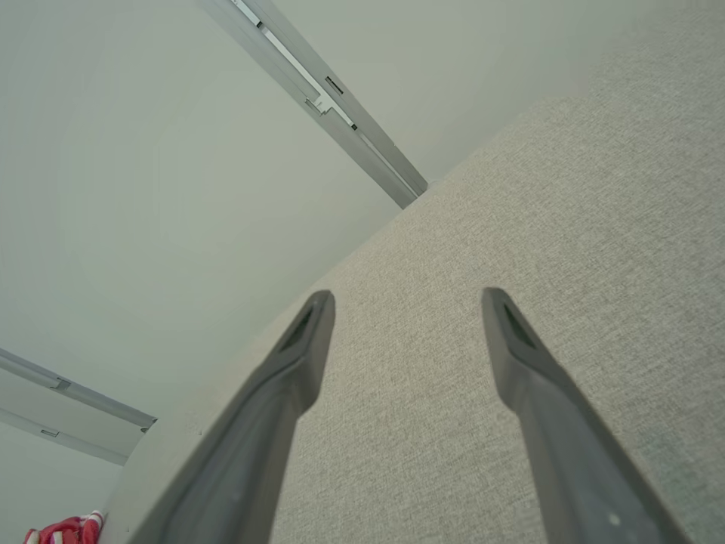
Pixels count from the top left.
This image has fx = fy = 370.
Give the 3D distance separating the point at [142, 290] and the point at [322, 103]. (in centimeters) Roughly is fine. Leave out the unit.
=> 58
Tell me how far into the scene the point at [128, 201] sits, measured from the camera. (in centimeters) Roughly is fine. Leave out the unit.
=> 75
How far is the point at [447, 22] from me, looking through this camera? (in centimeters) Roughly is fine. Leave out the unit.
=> 57
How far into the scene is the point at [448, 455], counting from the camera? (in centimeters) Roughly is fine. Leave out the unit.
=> 19
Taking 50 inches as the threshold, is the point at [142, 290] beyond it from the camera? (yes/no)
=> No
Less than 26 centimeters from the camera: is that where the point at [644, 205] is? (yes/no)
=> Yes
